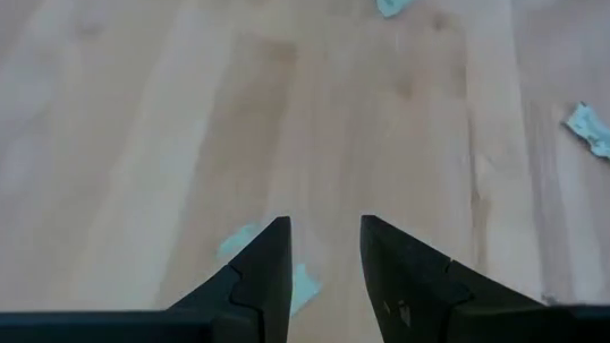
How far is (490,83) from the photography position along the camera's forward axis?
30.5 cm

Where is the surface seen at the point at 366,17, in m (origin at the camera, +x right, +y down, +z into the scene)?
(0.052, -0.130, 0.307)

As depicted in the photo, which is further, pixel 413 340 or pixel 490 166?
pixel 490 166

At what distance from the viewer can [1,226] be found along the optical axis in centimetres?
19.4

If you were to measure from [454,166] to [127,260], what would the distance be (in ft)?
0.728

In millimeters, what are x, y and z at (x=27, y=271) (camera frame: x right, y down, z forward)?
(-147, 53, 188)

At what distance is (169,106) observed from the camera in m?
0.241

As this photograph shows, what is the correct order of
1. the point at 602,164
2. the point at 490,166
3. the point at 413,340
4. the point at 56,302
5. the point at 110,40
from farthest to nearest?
1. the point at 602,164
2. the point at 490,166
3. the point at 110,40
4. the point at 56,302
5. the point at 413,340

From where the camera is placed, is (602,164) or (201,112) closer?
(201,112)

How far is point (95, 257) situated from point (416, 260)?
18.6 cm

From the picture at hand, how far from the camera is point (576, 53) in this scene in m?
0.340

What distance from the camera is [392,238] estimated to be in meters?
0.089

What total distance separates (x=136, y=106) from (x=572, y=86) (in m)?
0.354

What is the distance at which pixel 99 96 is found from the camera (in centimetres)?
23.4

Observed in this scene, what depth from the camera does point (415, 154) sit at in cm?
26.4

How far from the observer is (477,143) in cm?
27.9

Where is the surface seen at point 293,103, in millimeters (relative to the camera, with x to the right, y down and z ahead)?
(-9, -48, 260)

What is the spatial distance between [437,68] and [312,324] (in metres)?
0.219

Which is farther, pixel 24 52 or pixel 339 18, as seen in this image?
pixel 339 18

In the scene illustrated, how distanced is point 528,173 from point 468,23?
14.5cm

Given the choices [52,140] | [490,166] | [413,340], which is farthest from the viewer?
[490,166]

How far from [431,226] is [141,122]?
7.92 inches

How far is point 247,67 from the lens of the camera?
265 mm
